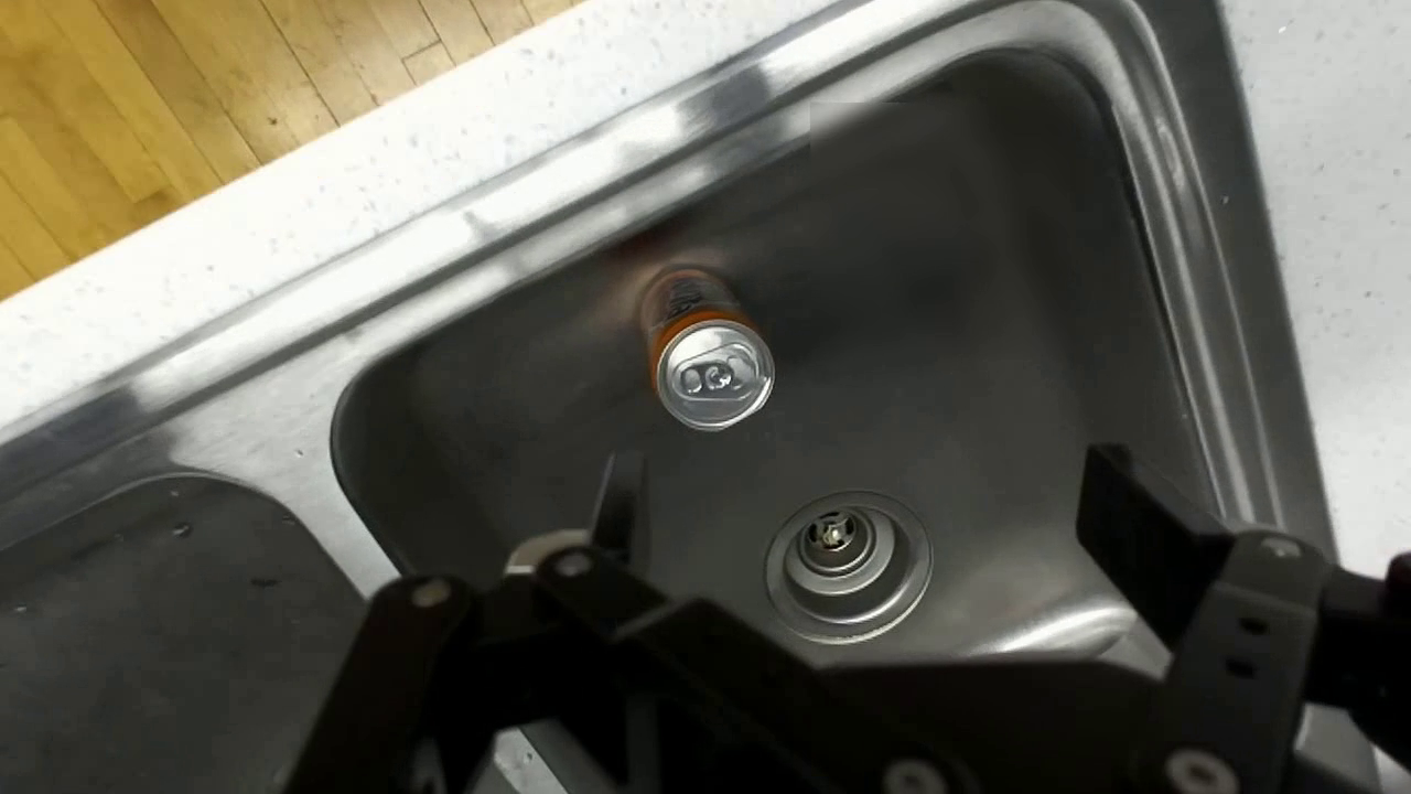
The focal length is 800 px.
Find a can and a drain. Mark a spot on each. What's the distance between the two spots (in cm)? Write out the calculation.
Can: at (708, 351), depth ≈ 36.1 cm
Drain: at (850, 549), depth ≈ 56.6 cm
Offset across the image ≈ 16.3 cm
Depth offset = 56.6 - 36.1 = 20.5 cm
Distance = √(offset across the image² + depth offset²) = √(16.3² + 20.5²) = 26.2 cm
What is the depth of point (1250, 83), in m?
0.326
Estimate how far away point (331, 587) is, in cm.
49.9
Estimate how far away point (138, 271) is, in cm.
29.9
